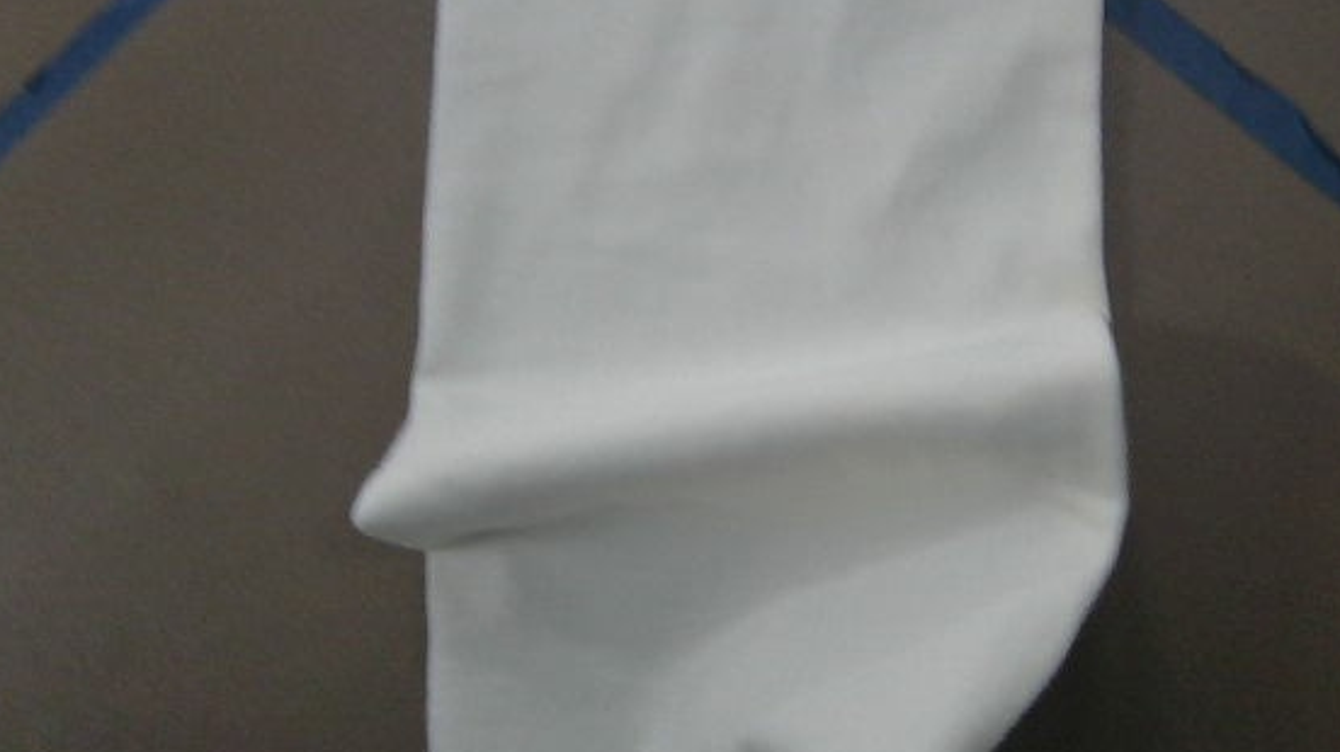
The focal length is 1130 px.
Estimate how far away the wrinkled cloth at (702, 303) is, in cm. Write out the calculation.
Real size ~ 12.5 cm
Opposite edges: (421, 303), (1103, 303)
Apparent size = 1103 - 421 = 682 px
Distance = focal length * real size / apparent size = 1130 * 12.5 / 682 = 20.7 cm
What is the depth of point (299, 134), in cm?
23.2
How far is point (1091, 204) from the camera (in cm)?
20.1
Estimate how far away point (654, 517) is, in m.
0.20
